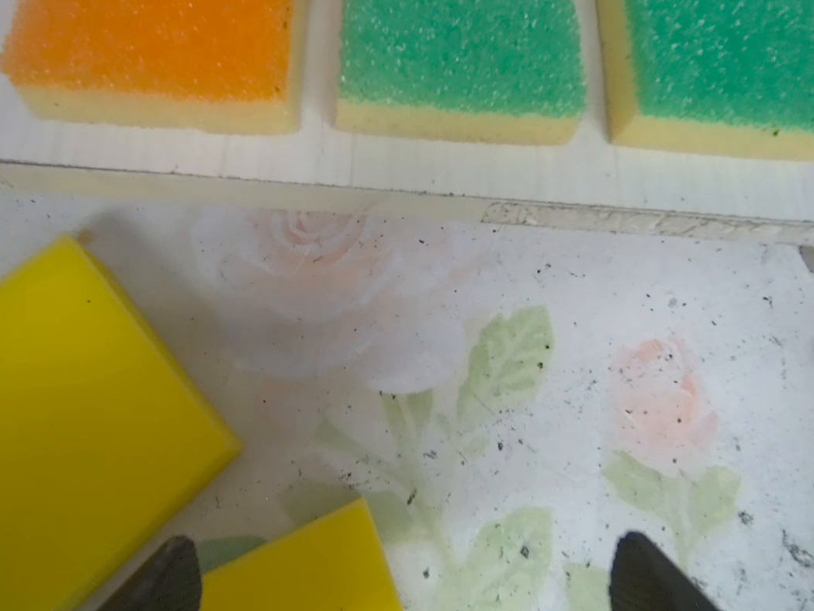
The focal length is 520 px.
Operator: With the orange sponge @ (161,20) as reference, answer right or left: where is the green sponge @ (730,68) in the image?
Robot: right
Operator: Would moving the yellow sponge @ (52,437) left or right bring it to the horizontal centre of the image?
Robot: right
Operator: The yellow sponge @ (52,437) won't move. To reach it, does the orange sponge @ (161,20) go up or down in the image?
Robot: down
